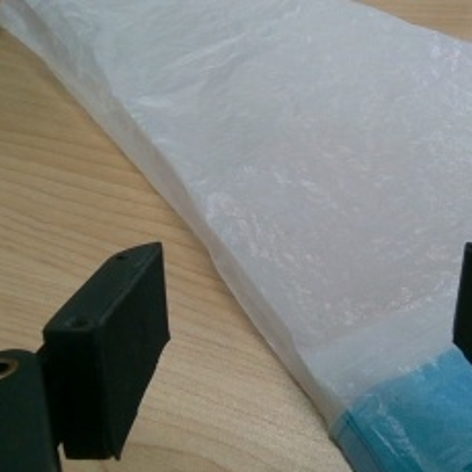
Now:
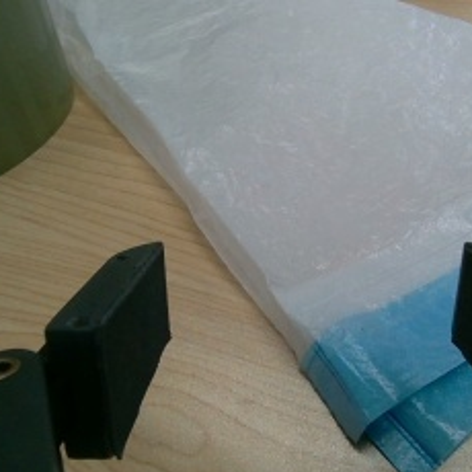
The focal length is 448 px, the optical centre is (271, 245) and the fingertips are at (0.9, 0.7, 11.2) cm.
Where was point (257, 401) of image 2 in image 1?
[284, 470]
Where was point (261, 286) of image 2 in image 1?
[288, 346]
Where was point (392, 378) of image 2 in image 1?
[431, 457]
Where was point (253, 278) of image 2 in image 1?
[279, 336]
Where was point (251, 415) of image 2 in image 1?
out of view
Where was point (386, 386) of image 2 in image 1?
[425, 466]
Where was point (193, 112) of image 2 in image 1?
[213, 150]
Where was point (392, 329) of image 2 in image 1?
[428, 396]
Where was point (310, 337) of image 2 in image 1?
[341, 406]
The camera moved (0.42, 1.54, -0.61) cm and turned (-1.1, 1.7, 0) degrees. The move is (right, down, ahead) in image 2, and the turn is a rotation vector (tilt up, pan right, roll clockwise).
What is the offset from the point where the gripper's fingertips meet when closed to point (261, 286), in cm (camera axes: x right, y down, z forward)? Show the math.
Same point in image 1: (288, 346)
Lens distortion: small
Corrected for the turn = (288, 346) rotated by (1.1, -1.7, 0) degrees = (275, 337)
Shift in y = 337 - 286 = 51 px
Pixels from centre = 337 - 245 = 92 px
Depth = (focal length * move down - pixels from centre * move ahead) / shift = (448 * 1.54 - 92 * (-0.61)) / 51 = (689.92 - (-56.12)) / 51 = 746.04 / 51 = 14.6 cm
Right of the camera = (x - centre x) * depth / focal length = (261 - 271) * 14.6 / 448 = -0.3 cm
Down from the camera = (y - centre y) * depth / focal length = (286 - 245) * 14.6 / 448 = 1.3 cm
From the fingertips = (right, down, depth) - fingertips = (-0.3, 1.3, 14.6) - (0.9, 0.7, 11.2) = (-1.2, 0.6, 3.4) cm
Would closing now pinch that exact spot? no
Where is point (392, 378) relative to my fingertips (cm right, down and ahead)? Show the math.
Same point in image 1: (431, 457)
Lens distortion: small
Corrected for the turn = (431, 457) rotated by (1.1, -1.7, 0) degrees = (415, 445)
Shift in y = 445 - 378 = 67 px
Pixels from centre = 445 - 245 = 200 px
Depth = (focal length * move down - pixels from centre * move ahead) / shift = (448 * 1.54 - 200 * (-0.61)) / 67 = (689.92 - (-122)) / 67 = 811.92 / 67 = 12.1 cm
Right of the camera = (x - centre x) * depth / focal length = (392 - 271) * 12.1 / 448 = 3.3 cm
Down from the camera = (y - centre y) * depth / focal length = (378 - 245) * 12.1 / 448 = 3.6 cm
From the fingertips = (right, down, depth) - fingertips = (3.3, 3.6, 12.1) - (0.9, 0.7, 11.2) = (2.4, 2.9, 0.9) cm
Would closing now pinch that exact spot? no
